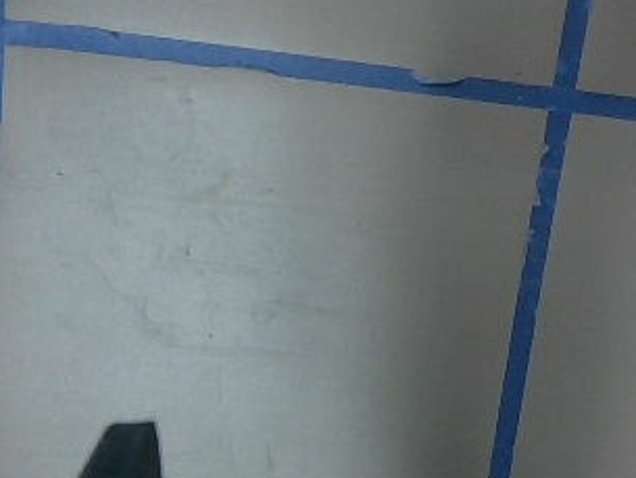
Please tell me the depth of the point at column 136, row 216 as seen from the camera. -> 427 millimeters
Please tell me the depth of the point at column 447, row 291 as seen from the camera. -> 427 millimeters
Please tell me the depth of the point at column 313, row 199 as seen from the camera. -> 420 millimeters
Please tell me the depth of the point at column 190, row 464 as seen from the camera. -> 454 millimeters
Please tell me the depth of the point at column 351, row 443 as seen from the camera. -> 447 millimeters
